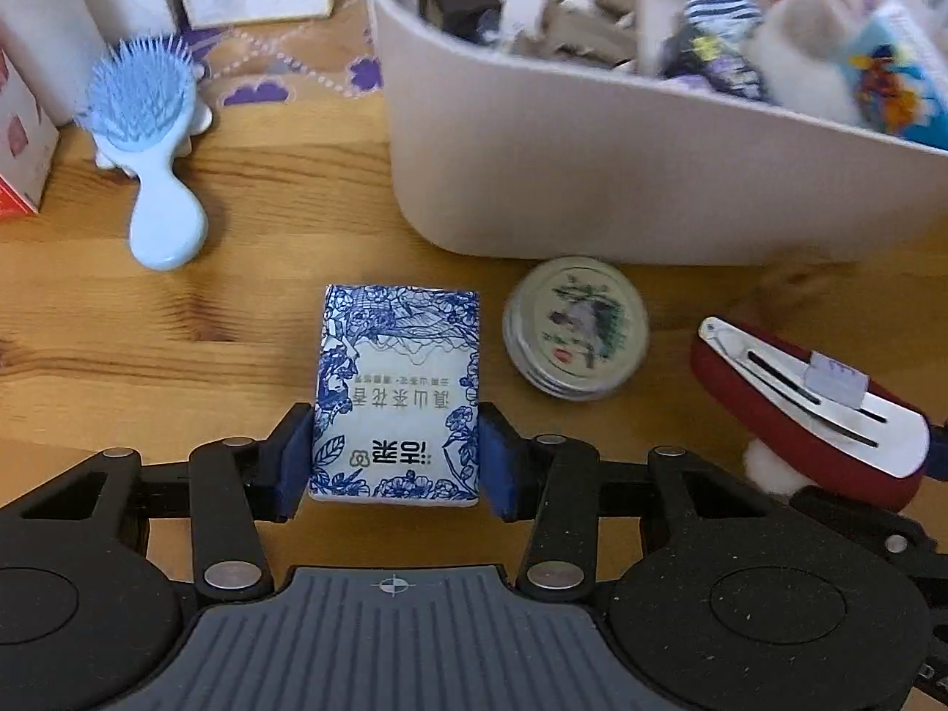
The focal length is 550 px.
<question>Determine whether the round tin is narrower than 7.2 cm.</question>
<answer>Yes</answer>
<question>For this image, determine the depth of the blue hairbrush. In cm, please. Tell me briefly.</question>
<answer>Close to 22.9 cm.</answer>
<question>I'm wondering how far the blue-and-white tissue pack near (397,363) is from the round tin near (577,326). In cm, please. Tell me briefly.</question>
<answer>Looks like 8.7 cm.</answer>
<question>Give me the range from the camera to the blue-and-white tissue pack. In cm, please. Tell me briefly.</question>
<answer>Around 13.2 cm.</answer>
